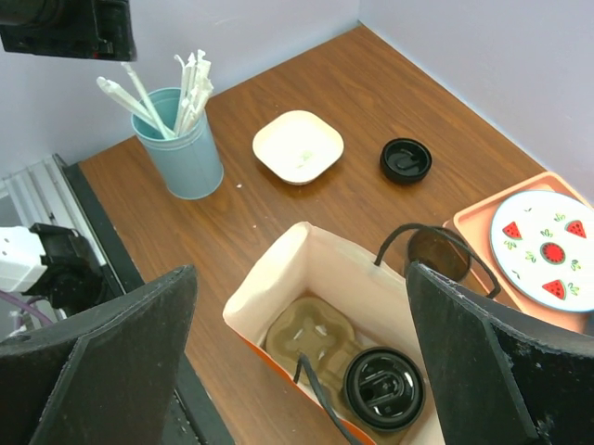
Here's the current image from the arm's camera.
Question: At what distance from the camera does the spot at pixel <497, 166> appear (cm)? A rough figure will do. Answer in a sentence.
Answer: The distance between the lens and the spot at pixel <497, 166> is 68 cm.

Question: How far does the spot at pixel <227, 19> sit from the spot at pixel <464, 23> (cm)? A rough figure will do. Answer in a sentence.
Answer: The real-world distance between the spot at pixel <464, 23> and the spot at pixel <227, 19> is approximately 44 cm.

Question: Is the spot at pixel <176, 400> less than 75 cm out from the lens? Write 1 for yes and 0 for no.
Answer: 1

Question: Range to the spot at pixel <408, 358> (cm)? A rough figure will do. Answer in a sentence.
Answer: Relative to the camera, the spot at pixel <408, 358> sits at a depth of 42 cm.

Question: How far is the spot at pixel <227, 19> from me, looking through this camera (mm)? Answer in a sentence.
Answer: The distance between the lens and the spot at pixel <227, 19> is 692 mm.

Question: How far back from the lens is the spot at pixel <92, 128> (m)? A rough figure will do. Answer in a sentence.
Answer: Seen from the camera, the spot at pixel <92, 128> lies at a depth of 0.69 m.

